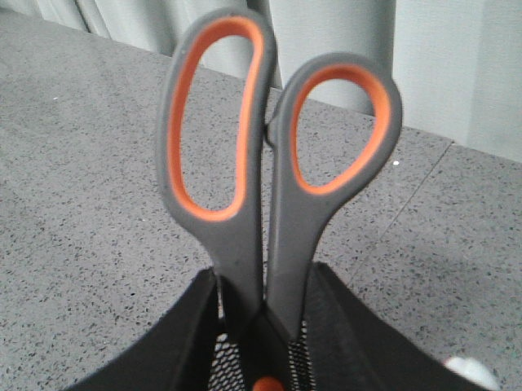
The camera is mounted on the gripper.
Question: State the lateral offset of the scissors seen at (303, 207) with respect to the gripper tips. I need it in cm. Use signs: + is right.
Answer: 1.0

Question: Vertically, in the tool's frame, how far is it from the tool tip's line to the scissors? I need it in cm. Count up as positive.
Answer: 2.8

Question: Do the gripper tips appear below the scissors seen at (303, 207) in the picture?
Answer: yes

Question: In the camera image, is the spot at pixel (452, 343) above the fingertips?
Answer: no

